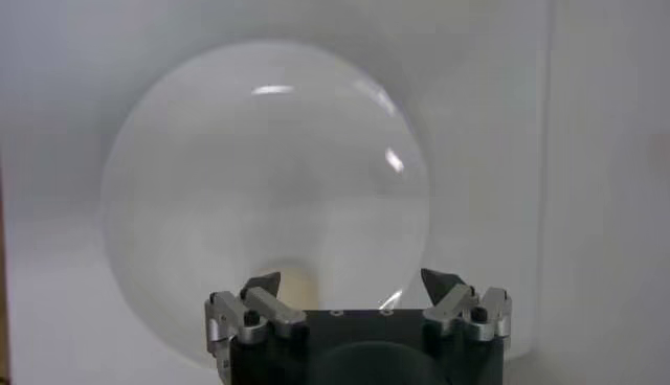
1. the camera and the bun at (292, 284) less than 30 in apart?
Yep.
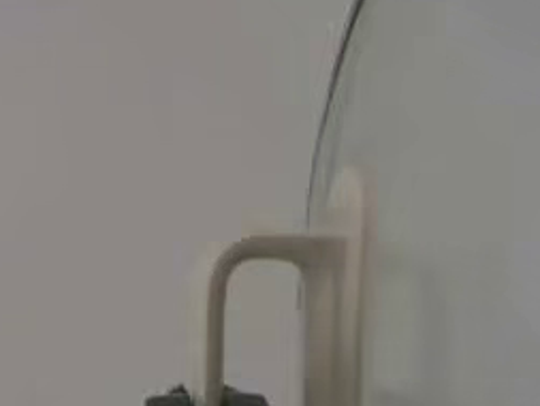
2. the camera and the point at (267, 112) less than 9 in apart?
Nope.
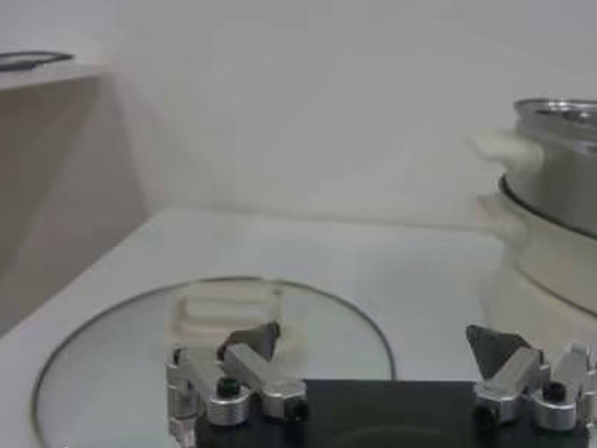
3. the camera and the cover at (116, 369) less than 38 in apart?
Yep.
